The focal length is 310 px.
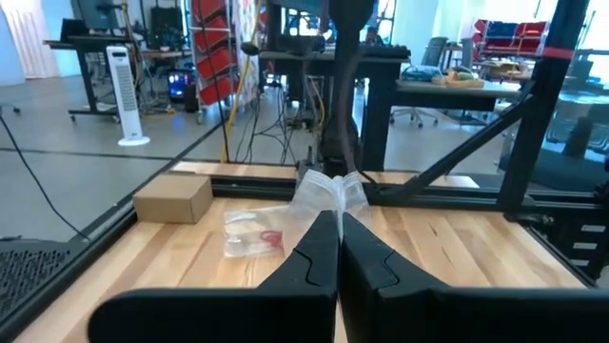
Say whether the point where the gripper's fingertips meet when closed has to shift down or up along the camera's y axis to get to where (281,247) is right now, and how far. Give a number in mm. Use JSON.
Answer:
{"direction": "down", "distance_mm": 99}

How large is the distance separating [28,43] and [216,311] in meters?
6.02

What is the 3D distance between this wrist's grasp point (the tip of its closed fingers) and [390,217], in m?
0.52

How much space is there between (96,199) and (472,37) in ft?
15.64

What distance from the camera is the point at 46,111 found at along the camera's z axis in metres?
4.28

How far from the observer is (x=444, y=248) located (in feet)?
1.70

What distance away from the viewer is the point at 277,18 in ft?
3.08

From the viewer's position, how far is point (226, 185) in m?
0.68

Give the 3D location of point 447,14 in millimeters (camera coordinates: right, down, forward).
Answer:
(1898, -2152, 4121)

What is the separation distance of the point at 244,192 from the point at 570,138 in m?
2.18

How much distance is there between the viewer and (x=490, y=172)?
101.65 inches

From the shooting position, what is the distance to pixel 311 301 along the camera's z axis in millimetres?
34

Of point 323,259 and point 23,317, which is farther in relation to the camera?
point 23,317

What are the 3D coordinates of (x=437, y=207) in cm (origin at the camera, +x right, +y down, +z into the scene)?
(27.0, 6.8, 63.9)

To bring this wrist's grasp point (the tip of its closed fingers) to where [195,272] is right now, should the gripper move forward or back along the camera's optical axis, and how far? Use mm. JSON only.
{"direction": "forward", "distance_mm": 335}

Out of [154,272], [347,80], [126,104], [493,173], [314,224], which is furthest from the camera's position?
[126,104]

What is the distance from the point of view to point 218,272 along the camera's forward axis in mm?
444

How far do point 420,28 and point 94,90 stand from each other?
14.613 ft

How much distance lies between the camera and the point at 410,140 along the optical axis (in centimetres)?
352.9

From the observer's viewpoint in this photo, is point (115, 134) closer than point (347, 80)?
No

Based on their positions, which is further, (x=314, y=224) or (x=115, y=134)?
(x=115, y=134)

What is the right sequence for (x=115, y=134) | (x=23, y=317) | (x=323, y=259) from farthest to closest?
(x=115, y=134) > (x=23, y=317) > (x=323, y=259)

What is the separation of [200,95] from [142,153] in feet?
4.47

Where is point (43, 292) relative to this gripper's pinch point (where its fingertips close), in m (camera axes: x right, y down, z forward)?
(-0.339, 0.127, 0.270)

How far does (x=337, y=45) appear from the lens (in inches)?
20.01

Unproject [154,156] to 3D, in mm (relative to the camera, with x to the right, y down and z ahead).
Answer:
(-1485, -173, 2991)

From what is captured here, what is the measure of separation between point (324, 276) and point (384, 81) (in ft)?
3.05
